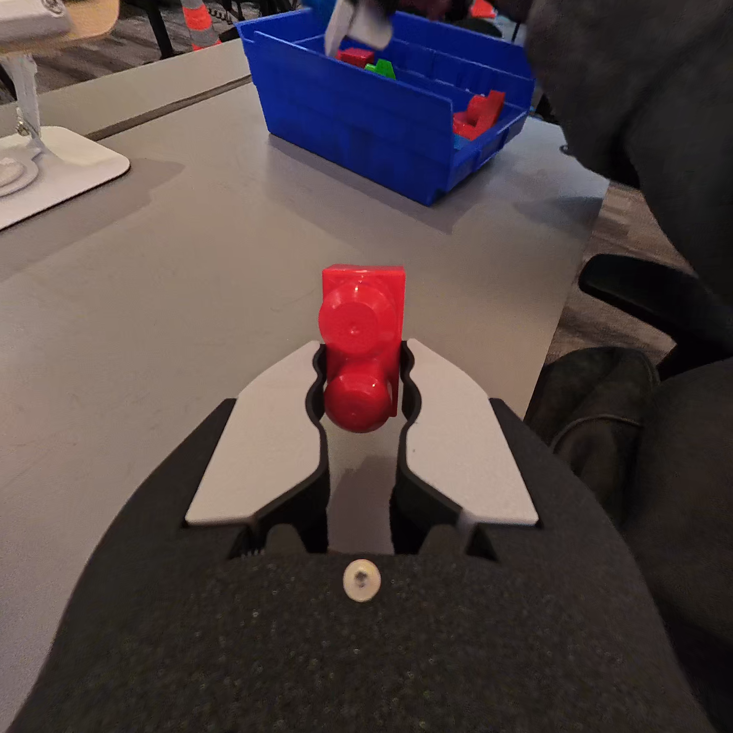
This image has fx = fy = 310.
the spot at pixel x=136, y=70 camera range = 51.3 centimeters.
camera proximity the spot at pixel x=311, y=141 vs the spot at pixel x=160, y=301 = The spot at pixel x=160, y=301.
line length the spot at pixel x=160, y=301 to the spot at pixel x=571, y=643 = 31.1 centimeters.
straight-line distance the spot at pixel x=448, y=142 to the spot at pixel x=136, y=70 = 58.9 centimeters.
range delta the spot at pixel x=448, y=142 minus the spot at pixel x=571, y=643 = 24.2 centimeters.
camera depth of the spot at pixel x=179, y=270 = 27.9 centimeters.
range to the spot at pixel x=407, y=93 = 27.6 centimeters.
